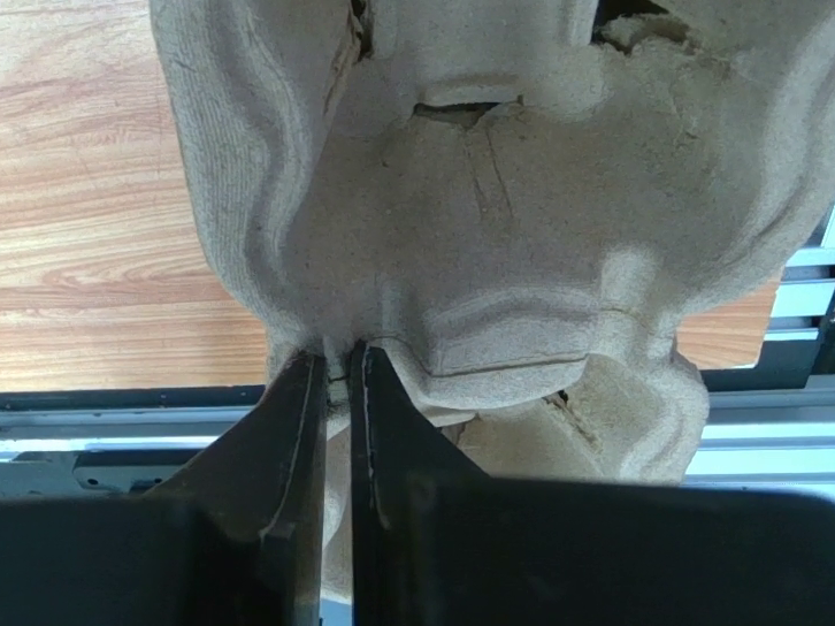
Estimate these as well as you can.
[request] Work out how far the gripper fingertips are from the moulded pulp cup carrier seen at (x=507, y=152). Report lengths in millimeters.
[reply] 67 mm.
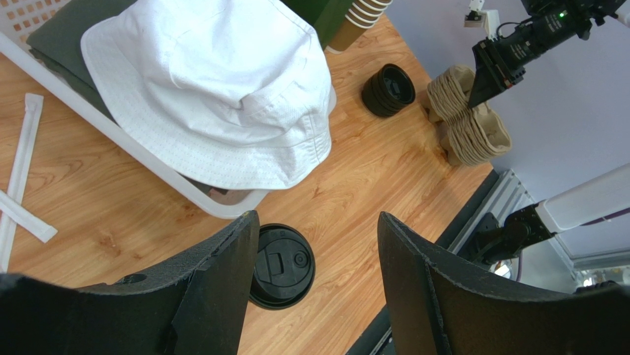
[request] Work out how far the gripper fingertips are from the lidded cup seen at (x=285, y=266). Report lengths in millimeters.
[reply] 194 mm.
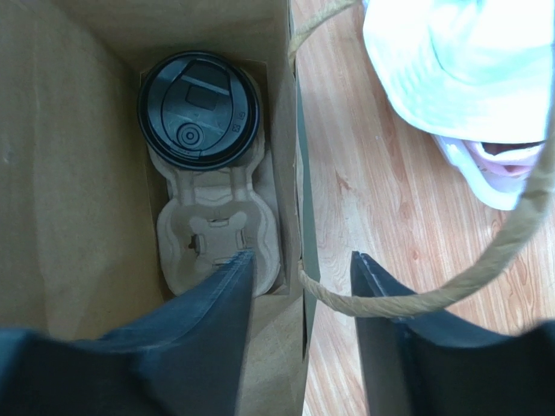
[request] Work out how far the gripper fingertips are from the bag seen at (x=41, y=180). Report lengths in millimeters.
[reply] 170 mm.
